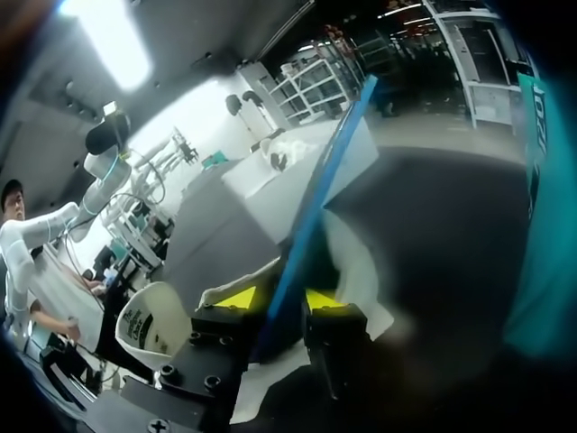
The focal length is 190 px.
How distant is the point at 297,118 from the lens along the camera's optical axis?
13.824 ft

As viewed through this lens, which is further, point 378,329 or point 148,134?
point 148,134

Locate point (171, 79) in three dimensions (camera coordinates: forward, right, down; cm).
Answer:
(294.9, -254.0, -315.6)

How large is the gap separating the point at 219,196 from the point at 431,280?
89.0 centimetres

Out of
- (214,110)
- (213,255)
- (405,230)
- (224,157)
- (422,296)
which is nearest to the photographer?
(422,296)

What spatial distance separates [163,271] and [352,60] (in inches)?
143.89

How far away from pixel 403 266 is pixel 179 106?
15.556ft

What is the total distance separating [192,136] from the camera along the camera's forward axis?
3.648 m

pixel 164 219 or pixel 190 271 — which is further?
pixel 164 219

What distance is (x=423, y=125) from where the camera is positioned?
1.847m

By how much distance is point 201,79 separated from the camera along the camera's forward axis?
130.96 inches

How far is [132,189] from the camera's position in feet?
3.908

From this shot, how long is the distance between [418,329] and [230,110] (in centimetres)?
474.6

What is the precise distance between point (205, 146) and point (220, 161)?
5.521 feet

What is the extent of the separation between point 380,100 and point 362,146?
3495mm

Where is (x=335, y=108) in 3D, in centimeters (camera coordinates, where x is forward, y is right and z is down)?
(314.3, 102.7, -209.9)

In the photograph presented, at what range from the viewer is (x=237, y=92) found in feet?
12.552

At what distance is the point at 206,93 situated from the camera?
3.506m

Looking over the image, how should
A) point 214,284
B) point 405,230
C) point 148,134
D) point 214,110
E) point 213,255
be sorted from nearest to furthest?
point 405,230
point 214,284
point 213,255
point 148,134
point 214,110

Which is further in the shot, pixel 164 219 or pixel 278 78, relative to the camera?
pixel 278 78

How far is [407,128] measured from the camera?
2.017m

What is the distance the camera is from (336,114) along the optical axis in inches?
126.45

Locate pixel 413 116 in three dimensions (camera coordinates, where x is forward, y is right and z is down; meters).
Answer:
(2.193, 2.091, -1.610)
